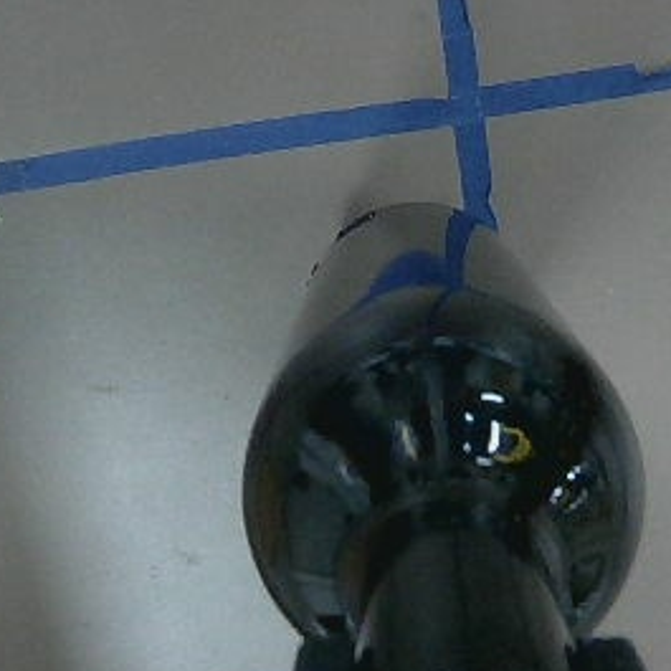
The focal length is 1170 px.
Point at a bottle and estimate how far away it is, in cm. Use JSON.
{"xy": [446, 482], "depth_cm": 17.8}
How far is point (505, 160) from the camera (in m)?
0.375
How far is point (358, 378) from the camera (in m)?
0.194
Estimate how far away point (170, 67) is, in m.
0.369
